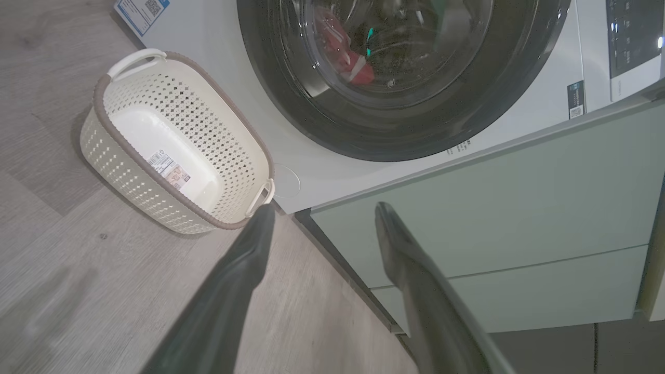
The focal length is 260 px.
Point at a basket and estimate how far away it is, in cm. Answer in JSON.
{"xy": [172, 144], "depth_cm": 56.1}
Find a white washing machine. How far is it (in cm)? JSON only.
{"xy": [386, 89], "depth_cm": 55.8}
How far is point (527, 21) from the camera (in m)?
0.368
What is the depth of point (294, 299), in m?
0.752
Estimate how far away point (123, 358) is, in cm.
38.1
